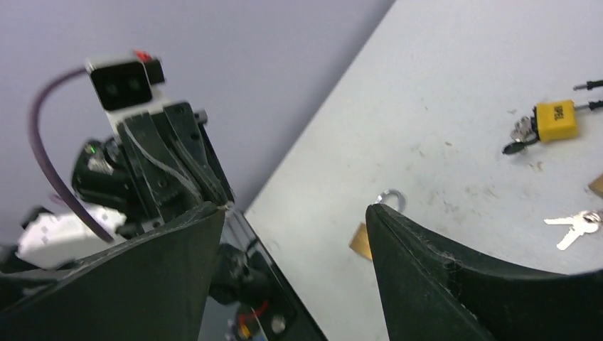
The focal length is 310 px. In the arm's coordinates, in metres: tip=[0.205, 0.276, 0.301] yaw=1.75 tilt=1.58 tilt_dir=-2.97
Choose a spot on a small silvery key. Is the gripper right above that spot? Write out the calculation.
Small silvery key: at (584, 223)
Going straight down, the gripper lands at: (493, 326)
Error right in the picture ≈ 0.118 m
Error up in the picture ≈ 0.077 m
Picture right, in the arm's axes = (cos(yaw), sin(yaw)) = (cos(1.75), sin(1.75)) = (-0.178, 0.984)
Picture up, in the arm's axes = (-sin(yaw), cos(yaw)) = (-0.984, -0.178)
Move = error right * picture right + error up * picture up = 0.118 * (-0.178, 0.984) + 0.077 * (-0.984, -0.178) = (-0.097, 0.102) m
New position = tip + move = (0.205, 0.276) + (-0.097, 0.102) = (0.108, 0.378) m
Distance to move = sqrt((-0.097)^2 + 0.102^2) = 0.141 m
Lined up (within 0.02 m)? 0.141 >= 0.02, so no
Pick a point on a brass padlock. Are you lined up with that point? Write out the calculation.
Brass padlock: at (358, 244)
Going straight down, the gripper lands at: (493, 326)
Error right in the picture ≈ -0.144 m
Error up in the picture ≈ 0.142 m
Picture right, in the arm's axes = (cos(yaw), sin(yaw)) = (cos(1.75), sin(1.75)) = (-0.178, 0.984)
Picture up, in the arm's axes = (-sin(yaw), cos(yaw)) = (-0.984, -0.178)
Move = error right * picture right + error up * picture up = -0.144 * (-0.178, 0.984) + 0.142 * (-0.984, -0.178) = (-0.114, -0.167) m
New position = tip + move = (0.205, 0.276) + (-0.114, -0.167) = (0.091, 0.109) m
Distance to move = sqrt((-0.114)^2 + (-0.167)^2) = 0.202 m
Lined up (within 0.02 m)? 0.202 >= 0.02, so no
